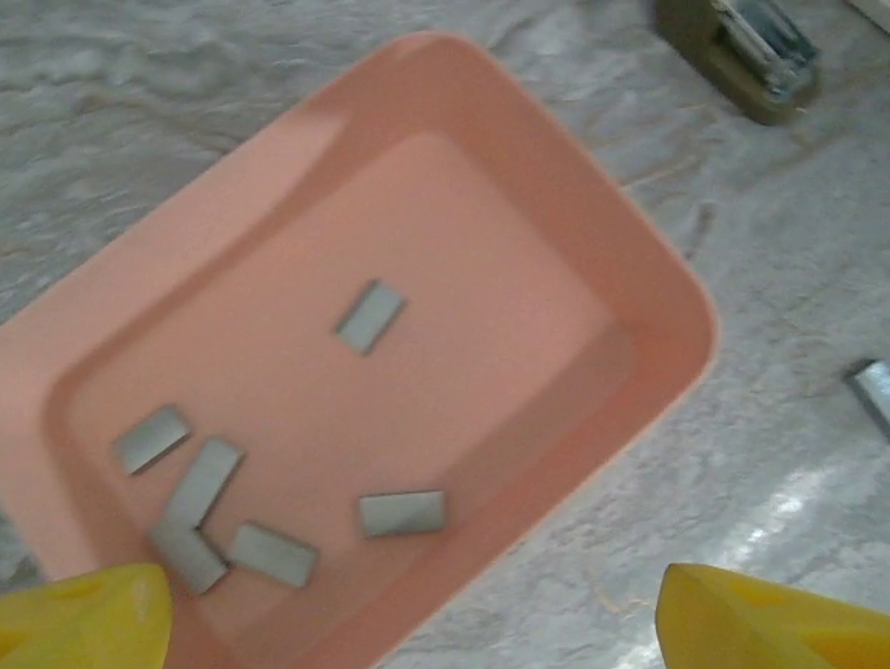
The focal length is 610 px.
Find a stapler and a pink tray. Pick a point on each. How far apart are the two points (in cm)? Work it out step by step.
Stapler: pixel (744, 45), depth ≈ 20.6 cm
Pink tray: pixel (553, 327), depth ≈ 20.4 cm
Gap across the image ≈ 11.8 cm
Depth gap = 20.6 − 20.4 = 0.2 cm
Total distance = √(gap across the image² + depth gap²) = √(11.8² + 0.2²) = 11.8 cm
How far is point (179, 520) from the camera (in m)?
0.190
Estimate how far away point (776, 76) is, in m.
0.206
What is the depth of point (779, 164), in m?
0.216
